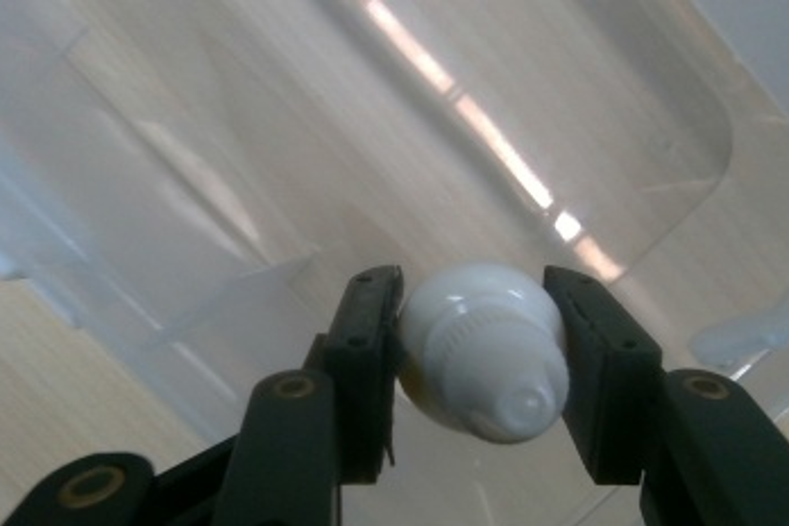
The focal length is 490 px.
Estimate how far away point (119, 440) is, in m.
0.207
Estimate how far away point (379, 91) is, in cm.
19.3
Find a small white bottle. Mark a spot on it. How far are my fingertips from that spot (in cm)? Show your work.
Where the fingertips would meet: pixel (462, 300), depth ≈ 11.2 cm
Small white bottle: pixel (481, 345), depth ≈ 7.3 cm
Forward = object depth − fingertip depth = 7.3 − 11.2 = -3.9 cm
Right of the fingertips ≈ 0.0 cm
Down from the fingertips ≈ 0.4 cm
Total distance = √(forward² + right² + down²) = √((-3.9)² + 0.0² + 0.4²) = 3.9 cm
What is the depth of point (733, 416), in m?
0.063
